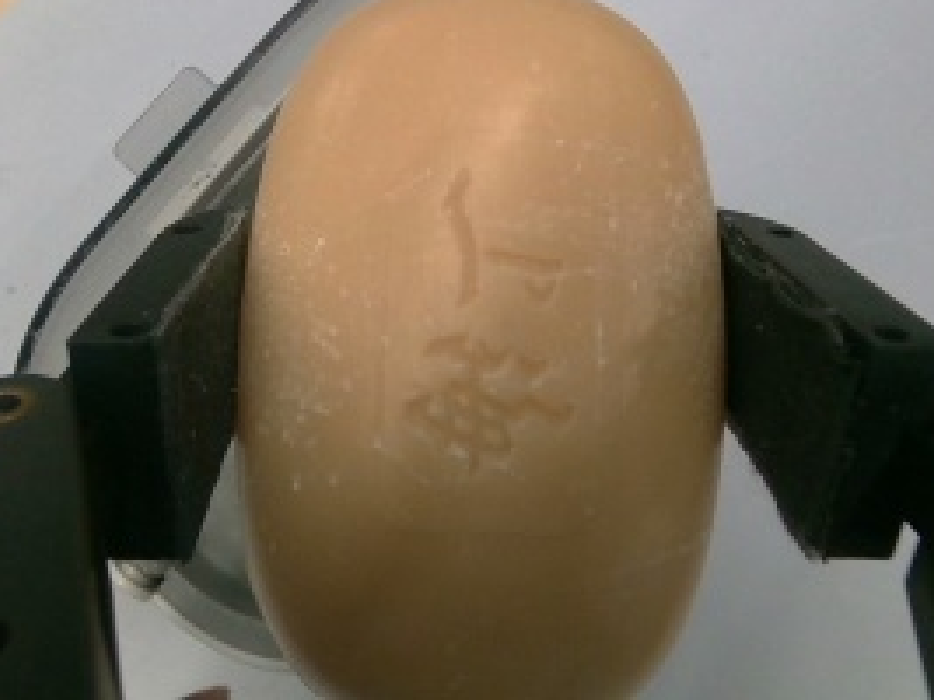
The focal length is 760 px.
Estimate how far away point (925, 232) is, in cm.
18.4
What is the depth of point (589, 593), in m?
0.082
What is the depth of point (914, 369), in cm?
7.2
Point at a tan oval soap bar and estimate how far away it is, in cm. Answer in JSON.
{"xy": [484, 386], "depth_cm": 8.1}
